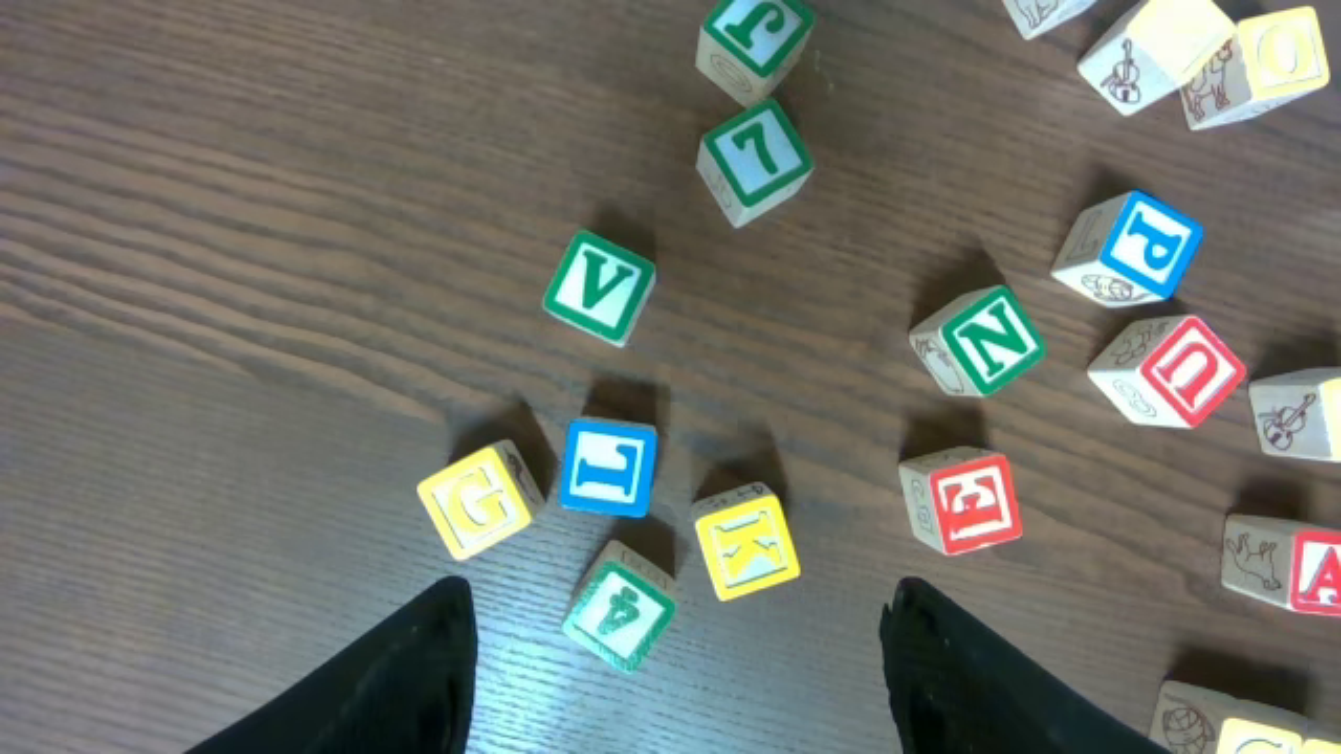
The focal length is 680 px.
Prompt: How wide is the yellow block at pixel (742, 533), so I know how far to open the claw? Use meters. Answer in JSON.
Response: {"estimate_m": 0.029}

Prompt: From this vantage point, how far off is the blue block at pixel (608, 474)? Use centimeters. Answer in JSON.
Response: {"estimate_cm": 23.2}

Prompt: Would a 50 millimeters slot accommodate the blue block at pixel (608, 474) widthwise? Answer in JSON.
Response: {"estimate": true}

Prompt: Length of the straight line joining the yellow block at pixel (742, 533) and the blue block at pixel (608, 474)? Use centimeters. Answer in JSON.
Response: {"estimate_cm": 5.0}

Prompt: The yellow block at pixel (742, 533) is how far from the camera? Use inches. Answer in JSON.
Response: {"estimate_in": 9.2}

